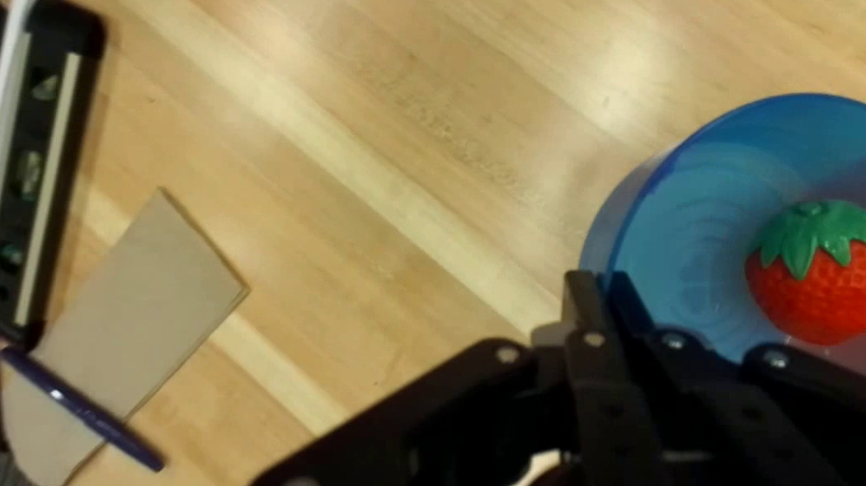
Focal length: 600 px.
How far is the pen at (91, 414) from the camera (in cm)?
41.5
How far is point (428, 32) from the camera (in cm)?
30.1
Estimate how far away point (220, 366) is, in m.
0.376
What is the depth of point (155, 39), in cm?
34.6
